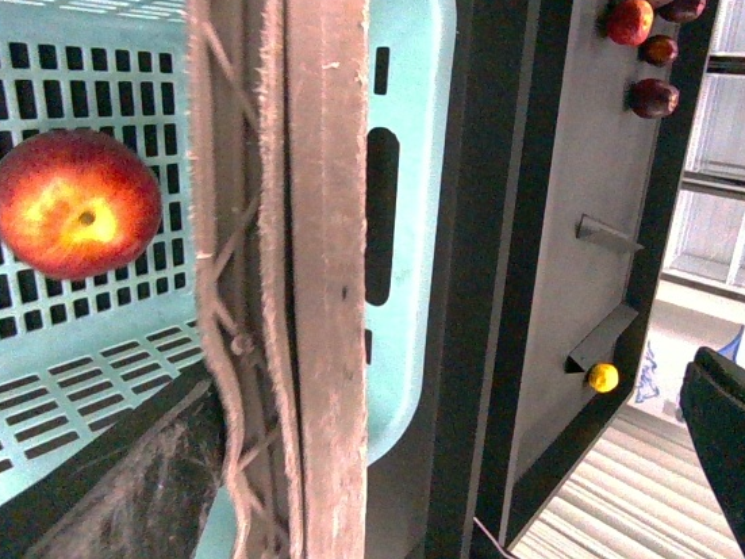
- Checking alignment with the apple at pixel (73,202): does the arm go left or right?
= left
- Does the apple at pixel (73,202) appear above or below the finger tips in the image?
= above
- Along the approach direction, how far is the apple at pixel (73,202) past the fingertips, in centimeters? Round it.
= 16
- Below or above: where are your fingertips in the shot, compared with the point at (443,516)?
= above
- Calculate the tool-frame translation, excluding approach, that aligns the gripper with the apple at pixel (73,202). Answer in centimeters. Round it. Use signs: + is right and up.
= -17, -4
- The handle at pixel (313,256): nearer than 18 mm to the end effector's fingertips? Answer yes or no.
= no
